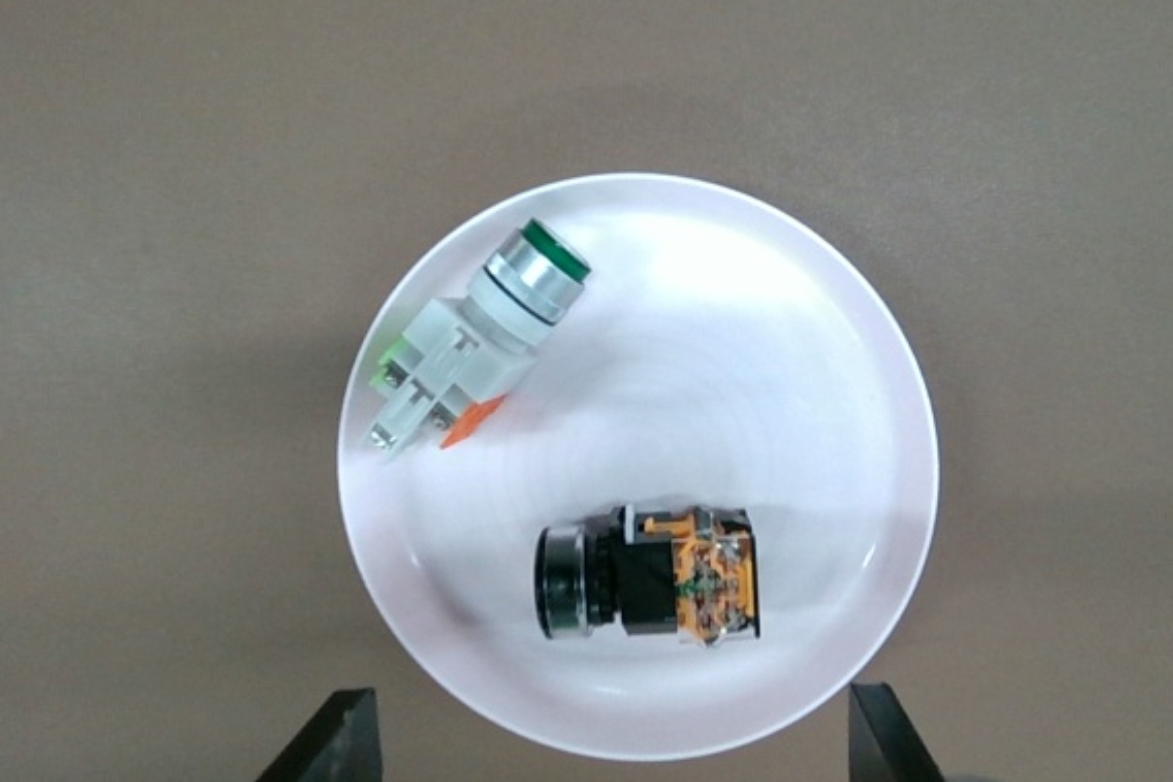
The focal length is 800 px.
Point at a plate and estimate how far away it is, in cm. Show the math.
Pixel: (727, 366)
Endpoints: (339, 467), (936, 467)
Apparent span = 936 - 339 = 597 px
Actual span: about 18.5 cm
Depth = focal length * actual span / apparent span = 800 * 18.5 / 597 = 24.8 cm
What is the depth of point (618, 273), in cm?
24.8
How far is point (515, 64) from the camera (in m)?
0.25
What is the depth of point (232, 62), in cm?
25.1
